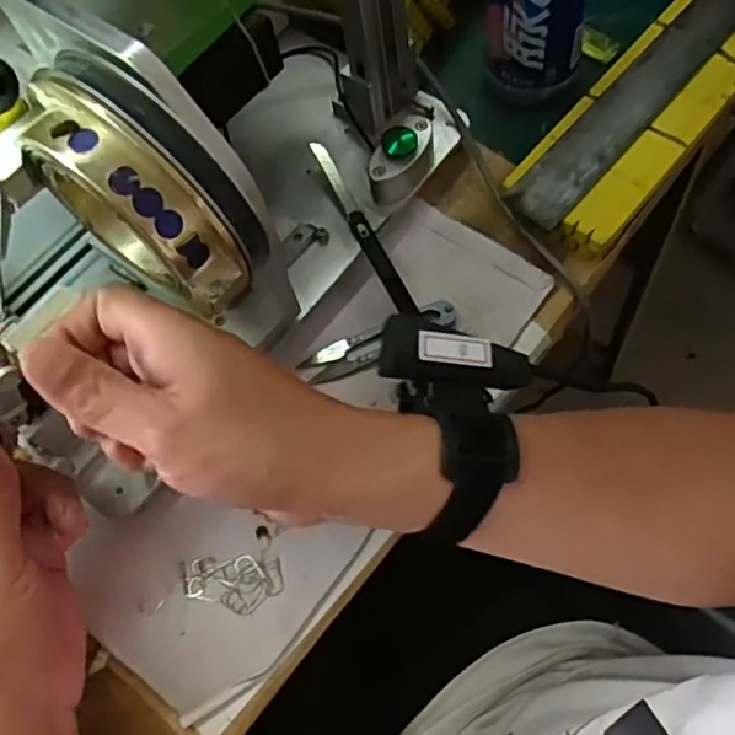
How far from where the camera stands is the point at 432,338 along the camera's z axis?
33.3 cm

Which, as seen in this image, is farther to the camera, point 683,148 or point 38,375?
point 683,148

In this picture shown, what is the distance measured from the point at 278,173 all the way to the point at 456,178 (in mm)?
124

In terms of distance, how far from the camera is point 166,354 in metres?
0.29

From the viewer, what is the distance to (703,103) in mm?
473

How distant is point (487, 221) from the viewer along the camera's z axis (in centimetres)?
47.6

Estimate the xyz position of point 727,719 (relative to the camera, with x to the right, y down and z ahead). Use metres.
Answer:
(0.153, 0.150, 0.292)

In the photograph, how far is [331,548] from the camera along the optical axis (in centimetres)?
39.5

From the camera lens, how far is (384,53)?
0.45 meters

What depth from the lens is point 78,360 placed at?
0.966 feet

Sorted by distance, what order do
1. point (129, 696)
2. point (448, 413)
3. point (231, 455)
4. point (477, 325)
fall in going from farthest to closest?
point (477, 325) → point (129, 696) → point (448, 413) → point (231, 455)

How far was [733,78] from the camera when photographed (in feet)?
1.55

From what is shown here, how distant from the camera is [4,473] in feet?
1.14

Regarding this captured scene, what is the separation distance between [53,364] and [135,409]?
40 millimetres

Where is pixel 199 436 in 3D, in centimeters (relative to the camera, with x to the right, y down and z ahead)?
(-6.4, 2.7, 27.9)

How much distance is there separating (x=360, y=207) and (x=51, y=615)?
29.2 centimetres

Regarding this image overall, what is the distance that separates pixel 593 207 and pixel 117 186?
0.29 m

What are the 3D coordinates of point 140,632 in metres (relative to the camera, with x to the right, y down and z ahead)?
(-0.121, 0.143, 0.393)

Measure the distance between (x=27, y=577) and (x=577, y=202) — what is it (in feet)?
1.20

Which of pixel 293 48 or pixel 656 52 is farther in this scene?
pixel 293 48

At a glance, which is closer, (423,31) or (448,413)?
(448,413)

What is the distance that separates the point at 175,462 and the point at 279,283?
0.16 meters

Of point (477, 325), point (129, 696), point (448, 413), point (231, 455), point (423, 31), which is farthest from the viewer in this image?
point (423, 31)
